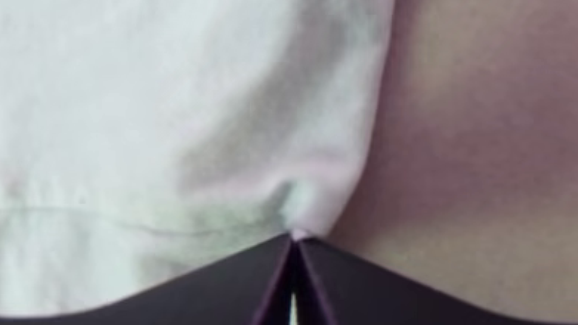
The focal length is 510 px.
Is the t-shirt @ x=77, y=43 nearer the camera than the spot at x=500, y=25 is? No.
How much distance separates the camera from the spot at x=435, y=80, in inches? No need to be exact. Estimated at 4 inches.
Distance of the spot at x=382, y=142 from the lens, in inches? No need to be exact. Close to 4 inches.
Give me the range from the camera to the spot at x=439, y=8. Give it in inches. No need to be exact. Maybe 4 inches.
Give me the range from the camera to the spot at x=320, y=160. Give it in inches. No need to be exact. About 4 inches.
